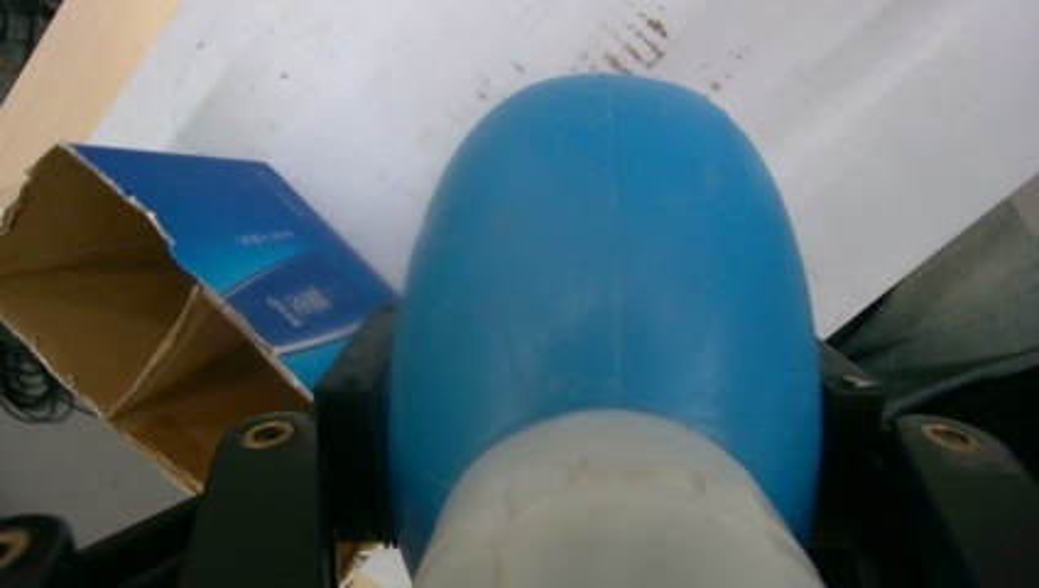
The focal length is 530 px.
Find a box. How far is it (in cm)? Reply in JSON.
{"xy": [226, 344], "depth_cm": 33.6}
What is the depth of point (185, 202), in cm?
28.8
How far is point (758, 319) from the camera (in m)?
0.072
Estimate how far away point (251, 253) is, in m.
0.304
